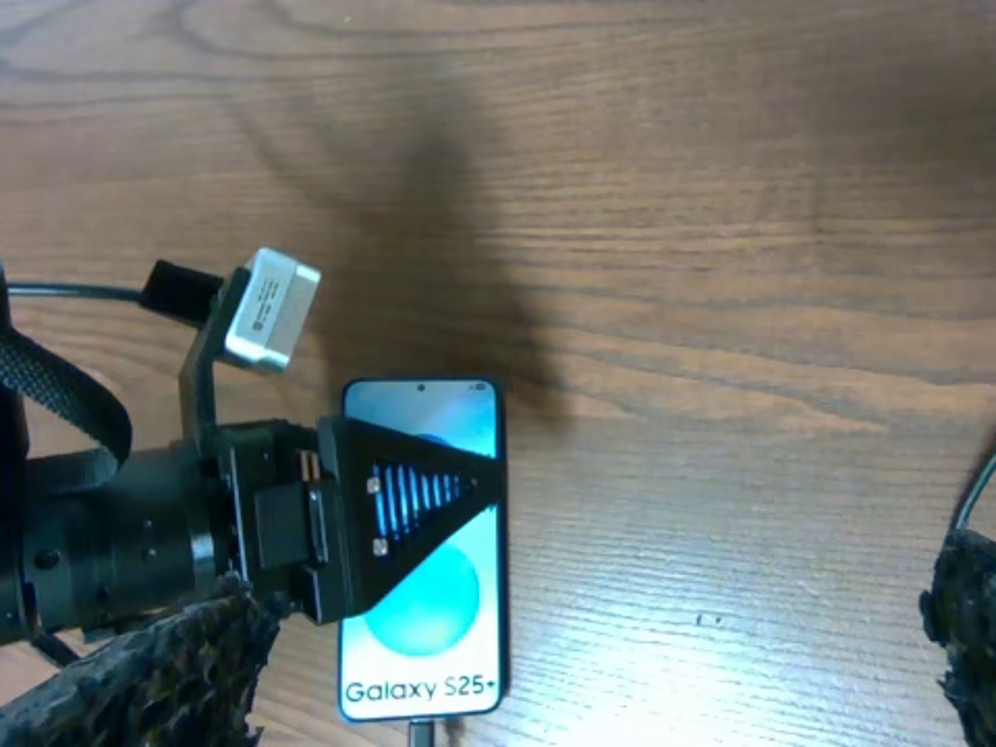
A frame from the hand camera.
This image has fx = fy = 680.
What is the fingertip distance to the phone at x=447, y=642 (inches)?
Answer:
Straight-line range from the fingertips to the phone at x=447, y=642: 9 inches.
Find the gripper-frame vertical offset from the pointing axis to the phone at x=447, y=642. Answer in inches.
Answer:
The up/down move of the end effector in its own frame that lines it up with the phone at x=447, y=642 is 6 inches down.
